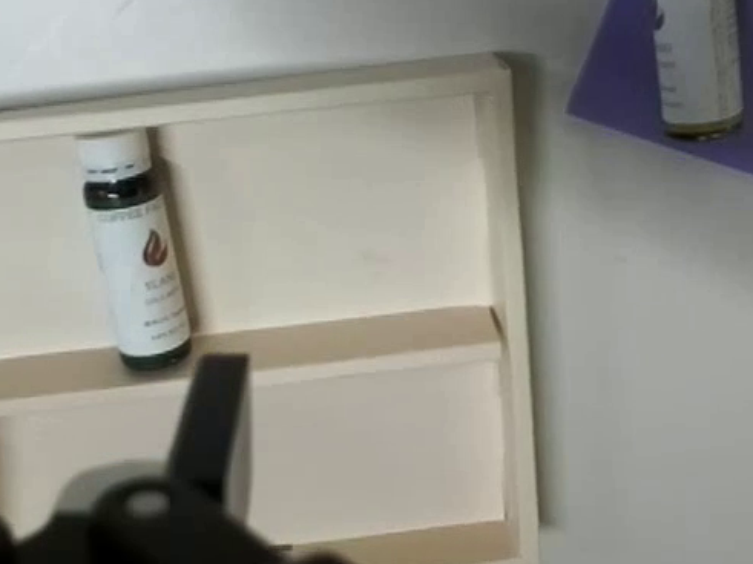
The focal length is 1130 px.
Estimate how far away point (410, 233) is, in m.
0.371
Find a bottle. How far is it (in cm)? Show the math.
Location: (120, 178)
Endpoints: (109, 133), (162, 366)
Apparent span = sqrt((162 - 109)^2 + (366 - 133)^2) = 239 px
Physical span ≈ 7.7 cm
Distance = focal length * physical span / apparent span = 1130 * 7.7 / 239 = 36.4 cm
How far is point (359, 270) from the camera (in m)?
0.375
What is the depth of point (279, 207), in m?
0.366
